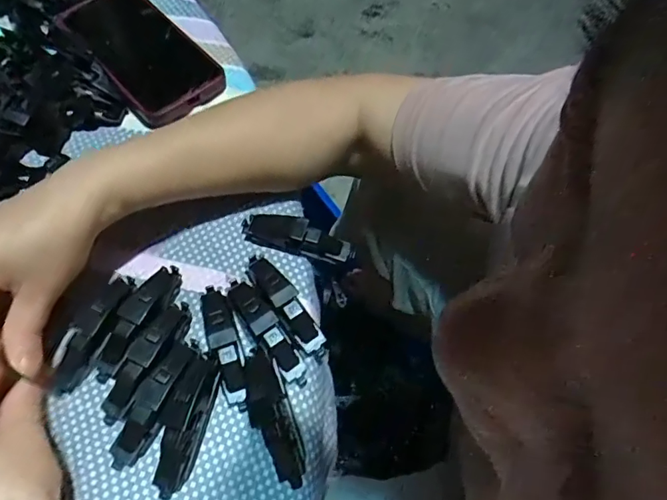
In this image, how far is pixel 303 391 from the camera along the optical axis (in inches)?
12.03

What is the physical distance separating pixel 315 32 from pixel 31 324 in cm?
151.4

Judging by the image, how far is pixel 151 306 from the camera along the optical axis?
0.313m

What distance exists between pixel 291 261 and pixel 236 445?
124 mm

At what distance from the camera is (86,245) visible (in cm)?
28.5

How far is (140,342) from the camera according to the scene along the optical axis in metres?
0.296

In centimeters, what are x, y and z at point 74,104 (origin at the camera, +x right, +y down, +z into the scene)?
(-20.9, -11.7, 39.1)

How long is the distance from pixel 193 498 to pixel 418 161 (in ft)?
0.794

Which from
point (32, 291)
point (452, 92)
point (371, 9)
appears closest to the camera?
point (32, 291)

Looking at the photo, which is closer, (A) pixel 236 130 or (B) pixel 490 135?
(B) pixel 490 135

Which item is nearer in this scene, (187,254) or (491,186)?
(491,186)

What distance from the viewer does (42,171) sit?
37.7 centimetres

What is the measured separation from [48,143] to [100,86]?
6.1 cm

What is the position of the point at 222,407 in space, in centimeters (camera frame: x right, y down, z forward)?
(-6.9, 9.8, 30.1)

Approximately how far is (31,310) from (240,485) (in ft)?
0.510

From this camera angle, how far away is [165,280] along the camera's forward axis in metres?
0.327

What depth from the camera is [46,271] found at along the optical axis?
0.901ft

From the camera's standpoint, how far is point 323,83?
0.348 meters

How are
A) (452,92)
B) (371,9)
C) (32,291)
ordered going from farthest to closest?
(371,9), (452,92), (32,291)

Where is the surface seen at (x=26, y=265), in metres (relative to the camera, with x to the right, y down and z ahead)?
(-0.169, 0.009, 0.266)

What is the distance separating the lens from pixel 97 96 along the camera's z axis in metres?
0.388

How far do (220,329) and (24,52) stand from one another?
315mm

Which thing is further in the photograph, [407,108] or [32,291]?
[407,108]
